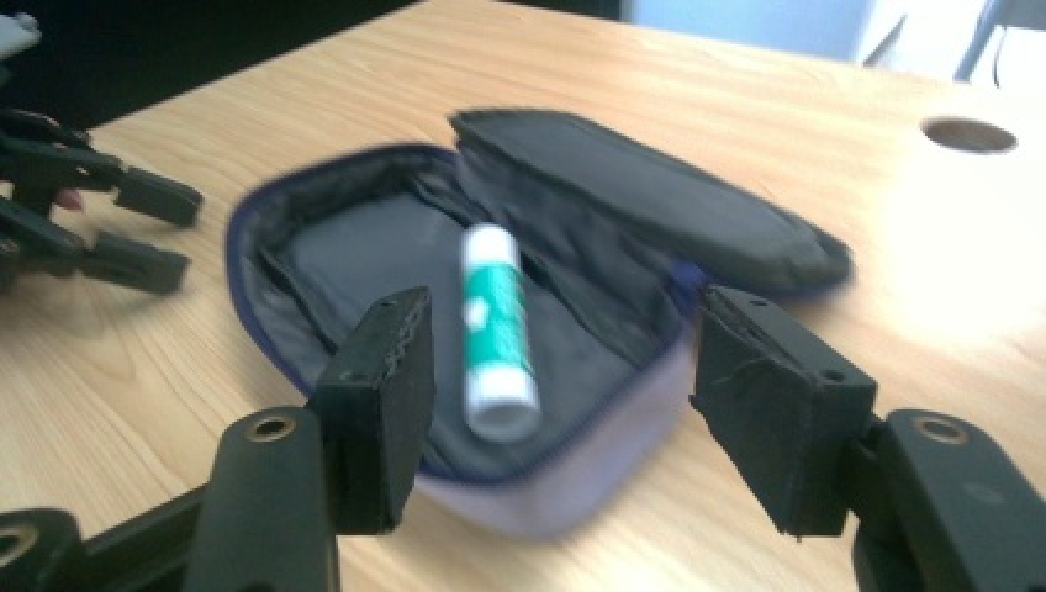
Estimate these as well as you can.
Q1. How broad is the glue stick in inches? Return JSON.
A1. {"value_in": 0.9}

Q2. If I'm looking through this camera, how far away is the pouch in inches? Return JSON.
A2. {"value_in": 10.6}

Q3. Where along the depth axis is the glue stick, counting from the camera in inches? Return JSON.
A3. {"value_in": 7.9}

